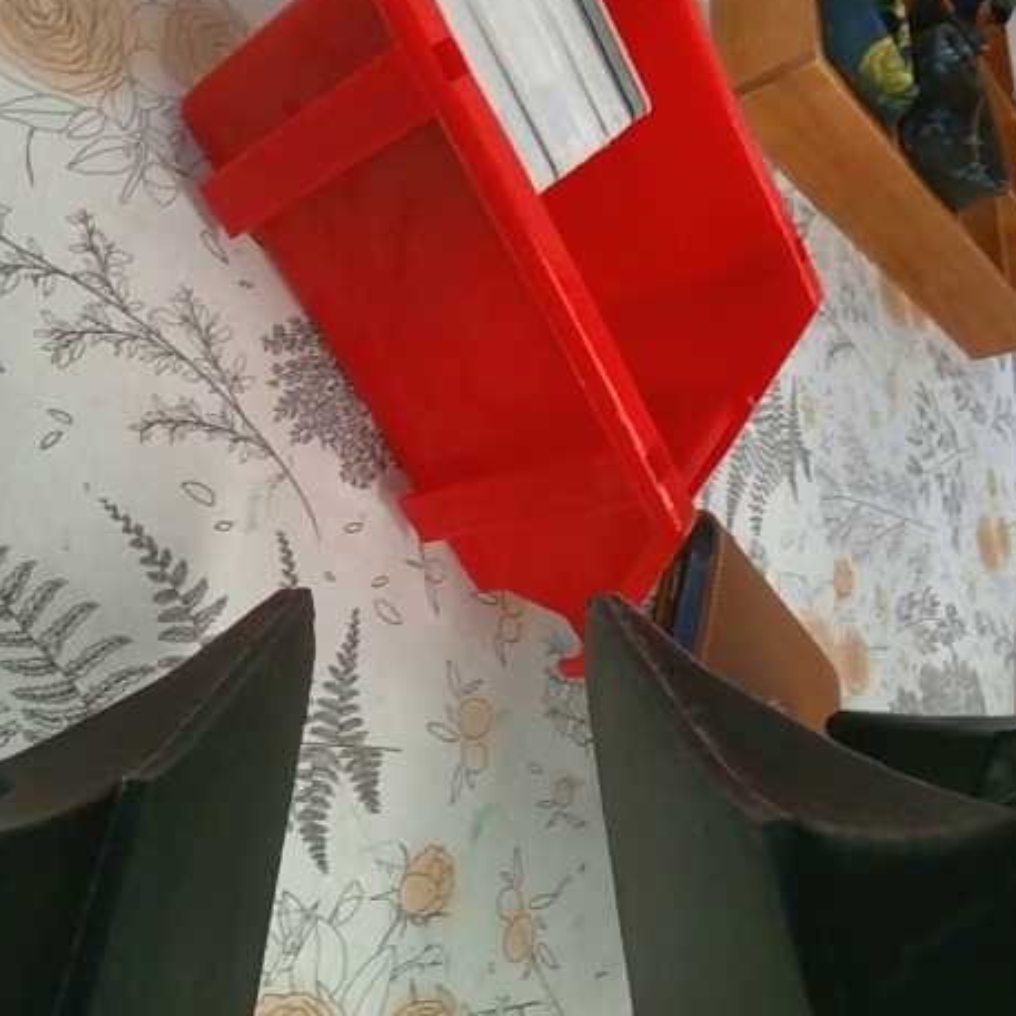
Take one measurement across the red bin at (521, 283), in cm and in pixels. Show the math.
Actual size ≈ 12.7 cm
Edges: (344, 370), (741, 116)
Apparent size = √((741 - 344)² + (370 - 116)²) = 471 px
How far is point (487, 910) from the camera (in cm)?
25.2
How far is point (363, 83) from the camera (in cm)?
17.9
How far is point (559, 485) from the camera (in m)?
0.213
